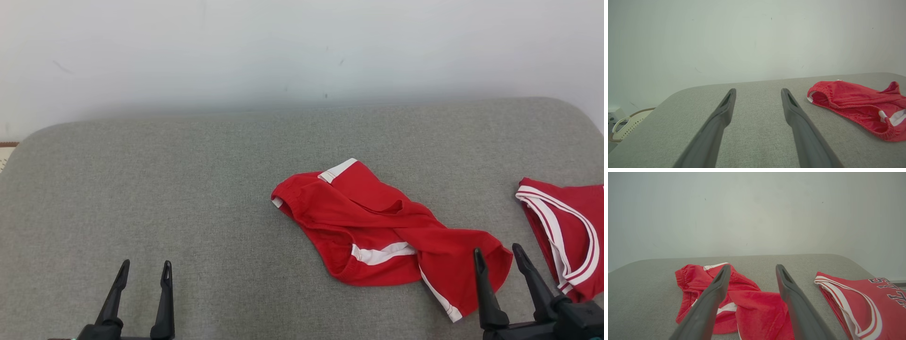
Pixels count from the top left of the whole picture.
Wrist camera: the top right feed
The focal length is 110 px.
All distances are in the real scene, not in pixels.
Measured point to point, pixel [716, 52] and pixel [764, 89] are 13 in apart.
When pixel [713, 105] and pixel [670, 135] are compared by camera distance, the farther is pixel [713, 105].
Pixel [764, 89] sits 15 in from the camera.
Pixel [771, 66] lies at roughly 24 in from the camera.
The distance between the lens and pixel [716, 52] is 22 in.
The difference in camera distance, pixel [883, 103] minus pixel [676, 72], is -13 in.
